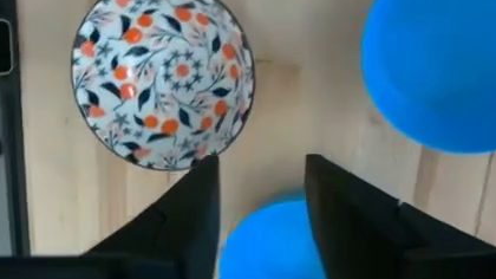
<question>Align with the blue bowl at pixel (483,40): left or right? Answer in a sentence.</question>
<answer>Relative to the gripper, the blue bowl at pixel (483,40) is on the right.</answer>
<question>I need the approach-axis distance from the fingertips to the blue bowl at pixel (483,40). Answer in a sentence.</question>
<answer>The fingertips would draw even with the blue bowl at pixel (483,40) after a forward move of 5.9 in.</answer>
